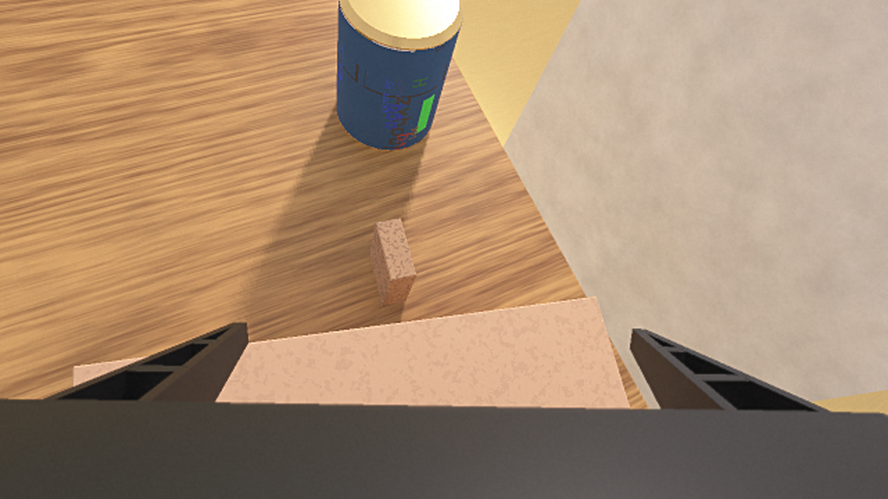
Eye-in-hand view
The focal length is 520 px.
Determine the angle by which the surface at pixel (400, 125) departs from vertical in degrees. 0 deg
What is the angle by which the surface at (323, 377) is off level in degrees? 0 deg
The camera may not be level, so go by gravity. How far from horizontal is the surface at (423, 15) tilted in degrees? 0 deg
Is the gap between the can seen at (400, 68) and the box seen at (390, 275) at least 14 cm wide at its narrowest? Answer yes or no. No
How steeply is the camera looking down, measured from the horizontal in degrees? 64 deg
